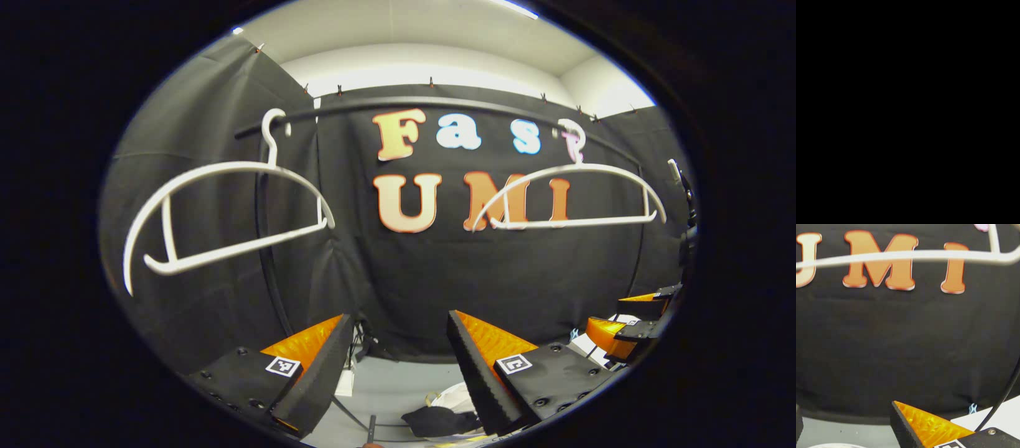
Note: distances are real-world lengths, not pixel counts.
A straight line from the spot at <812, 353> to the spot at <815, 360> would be 5.5 cm long.
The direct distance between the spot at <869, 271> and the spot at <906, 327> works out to 39.9 cm.
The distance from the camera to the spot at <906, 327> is 105.3 cm.
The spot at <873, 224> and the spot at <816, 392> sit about 121.2 cm from each other.
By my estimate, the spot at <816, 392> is 108.2 cm from the camera.
